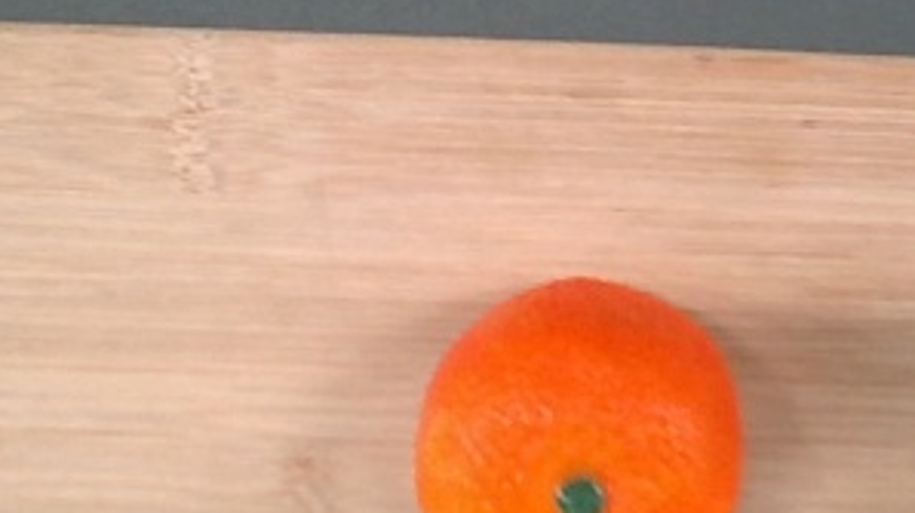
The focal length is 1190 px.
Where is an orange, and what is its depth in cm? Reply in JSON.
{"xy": [584, 425], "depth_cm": 21.7}
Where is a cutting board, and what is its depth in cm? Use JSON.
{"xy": [139, 281], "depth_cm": 27.0}
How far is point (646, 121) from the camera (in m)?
0.266
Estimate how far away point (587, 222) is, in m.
0.270
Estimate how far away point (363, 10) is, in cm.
27.2
